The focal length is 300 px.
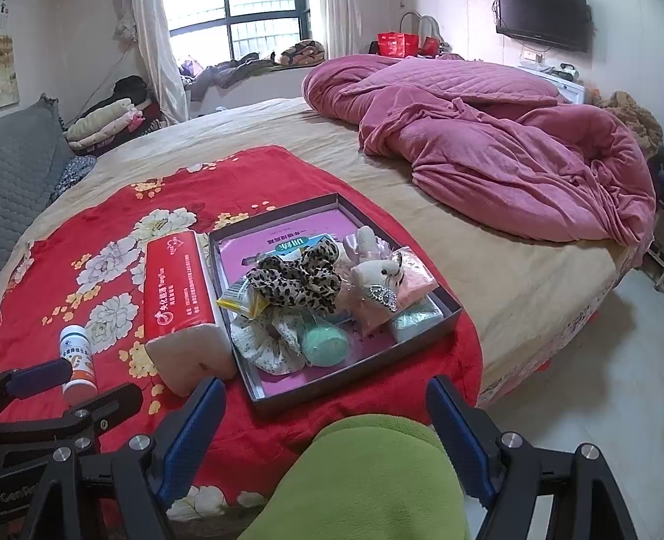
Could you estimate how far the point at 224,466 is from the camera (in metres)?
0.22

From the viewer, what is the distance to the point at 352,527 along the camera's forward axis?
12.7cm

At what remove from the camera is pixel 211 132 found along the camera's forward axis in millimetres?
1207

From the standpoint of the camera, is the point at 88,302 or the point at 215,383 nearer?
the point at 215,383

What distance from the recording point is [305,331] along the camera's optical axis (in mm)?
272

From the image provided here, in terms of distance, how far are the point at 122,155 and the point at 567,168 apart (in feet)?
5.84

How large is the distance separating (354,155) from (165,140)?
3.442 feet

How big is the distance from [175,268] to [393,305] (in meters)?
0.23

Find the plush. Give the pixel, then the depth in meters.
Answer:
(378, 281), 0.258 meters

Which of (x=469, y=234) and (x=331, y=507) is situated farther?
(x=469, y=234)

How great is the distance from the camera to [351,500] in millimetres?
146

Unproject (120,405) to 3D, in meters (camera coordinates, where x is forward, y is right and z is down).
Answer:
(0.115, -0.109, 0.067)

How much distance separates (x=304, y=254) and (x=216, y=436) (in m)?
0.19

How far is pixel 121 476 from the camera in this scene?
2.03 inches

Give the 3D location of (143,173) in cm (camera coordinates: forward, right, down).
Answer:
(87.1, -65.5, -35.2)

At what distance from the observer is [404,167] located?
0.68 m

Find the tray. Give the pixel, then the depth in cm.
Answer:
(449, 315), 28.5 cm

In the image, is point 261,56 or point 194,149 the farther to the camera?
point 261,56

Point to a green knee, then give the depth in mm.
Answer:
(360, 504), 143 mm

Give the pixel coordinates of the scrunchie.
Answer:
(299, 281)

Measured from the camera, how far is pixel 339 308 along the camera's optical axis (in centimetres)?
29.1
